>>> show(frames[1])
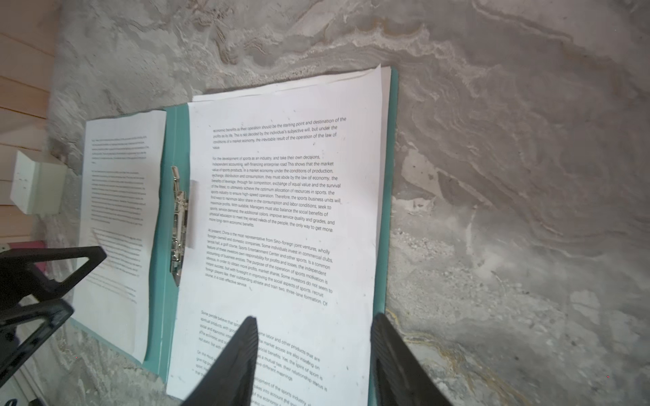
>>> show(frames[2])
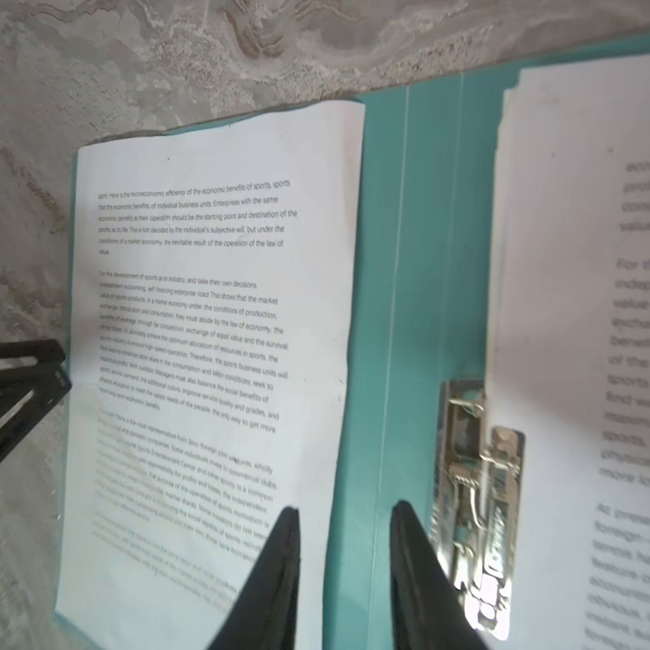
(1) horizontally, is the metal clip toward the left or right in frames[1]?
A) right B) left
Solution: B
